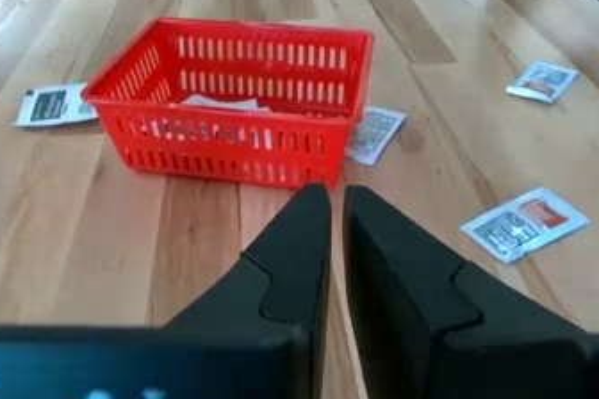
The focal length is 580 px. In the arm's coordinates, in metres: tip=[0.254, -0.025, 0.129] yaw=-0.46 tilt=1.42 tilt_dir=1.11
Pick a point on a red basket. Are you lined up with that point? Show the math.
Red basket: at (296, 66)
Going straight down, the gripper lands: below the picture
Gap right in the picture ≈ -0.008 m
Gap up in the picture ≈ 0.265 m
Picture right, in the arm's axes = (cos(yaw), sin(yaw)) = (cos(-0.46), sin(-0.46)) = (0.896, -0.444)
Picture up, in the arm's axes = (-sin(yaw), cos(yaw)) = (0.444, 0.896)
Move = gap right × picture right + gap up × picture up = -0.008 × (0.896, -0.444) + 0.265 × (0.444, 0.896) = (0.110, 0.241) m
Goal = tip + move = (0.254, -0.025) + (0.110, 0.241) = (0.364, 0.216) m
Distance to move = √(0.110² + 0.241²) = 0.265 m
Lined up (within 0.02 m)? 0.265 ≥ 0.02, so no
